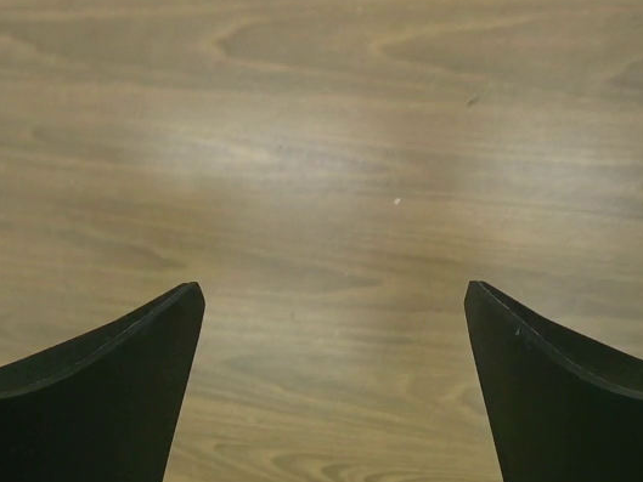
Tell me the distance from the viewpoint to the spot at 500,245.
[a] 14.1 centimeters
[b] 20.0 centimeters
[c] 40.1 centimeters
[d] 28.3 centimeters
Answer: [d]
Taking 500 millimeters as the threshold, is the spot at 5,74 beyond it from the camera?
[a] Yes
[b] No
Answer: [b]
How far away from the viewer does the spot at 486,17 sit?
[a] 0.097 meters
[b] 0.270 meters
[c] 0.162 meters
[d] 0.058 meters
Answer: [b]
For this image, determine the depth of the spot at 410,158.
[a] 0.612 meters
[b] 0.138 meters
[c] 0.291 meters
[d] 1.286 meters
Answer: [c]
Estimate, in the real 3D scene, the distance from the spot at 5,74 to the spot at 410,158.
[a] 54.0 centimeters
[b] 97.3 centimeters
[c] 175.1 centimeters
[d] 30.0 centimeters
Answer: [d]
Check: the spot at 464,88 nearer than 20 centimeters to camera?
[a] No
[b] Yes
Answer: [a]
